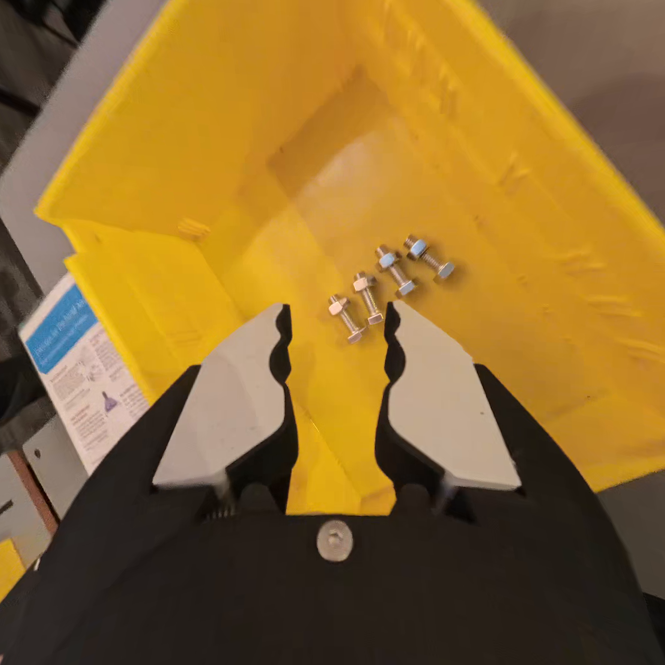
Does the camera see pixel (306, 492) from a shorter distance than pixel (432, 345)? no
Which is closer: pixel (124, 17), pixel (417, 434)? pixel (417, 434)
camera to pixel (146, 269) distance pls 207 mm
Along the optical axis, what's the offset from pixel (578, 138) to pixel (153, 12)? 163 mm
Compute the norm of the vector from pixel (578, 138) to pixel (306, 492). 222 mm
